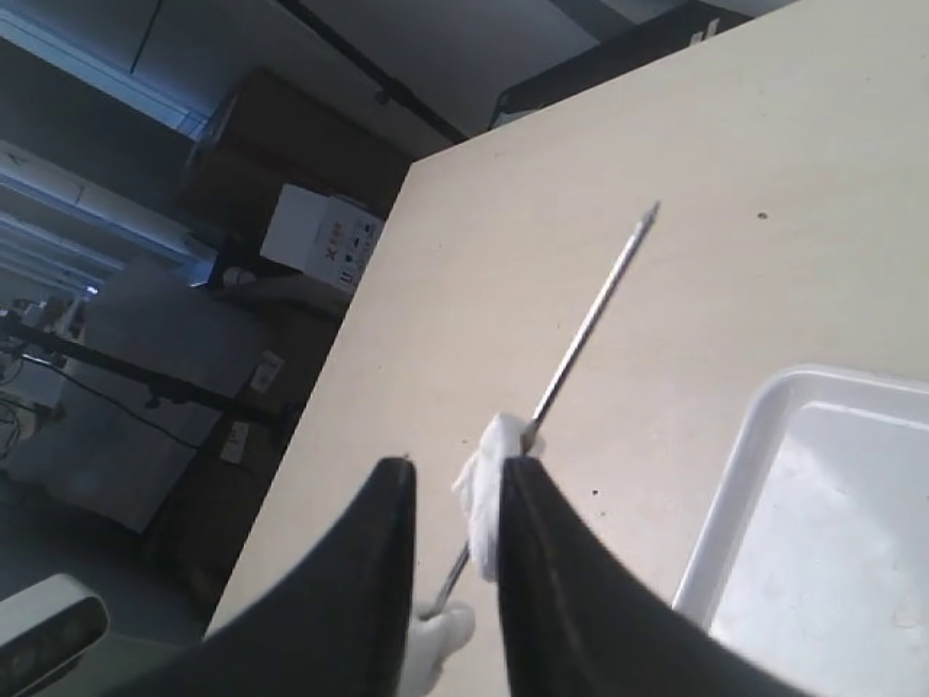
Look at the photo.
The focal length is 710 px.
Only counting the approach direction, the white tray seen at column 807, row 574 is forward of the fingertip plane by 17.0 cm.
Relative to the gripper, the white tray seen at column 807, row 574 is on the right.
